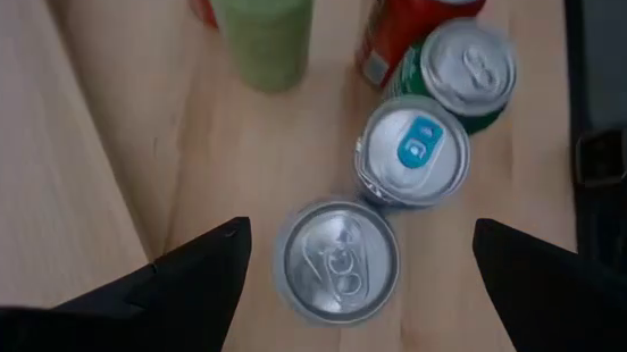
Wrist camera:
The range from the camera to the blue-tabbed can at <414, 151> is 167 millimeters.
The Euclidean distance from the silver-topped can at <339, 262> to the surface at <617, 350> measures 121 millimeters.
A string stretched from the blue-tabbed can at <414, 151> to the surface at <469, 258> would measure 169 millimeters.
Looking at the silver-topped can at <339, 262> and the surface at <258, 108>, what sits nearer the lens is the silver-topped can at <339, 262>.
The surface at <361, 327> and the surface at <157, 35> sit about 291 millimeters from each other.
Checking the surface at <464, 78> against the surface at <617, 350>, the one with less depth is the surface at <617, 350>.
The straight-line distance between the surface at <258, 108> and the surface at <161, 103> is 78 millimeters.
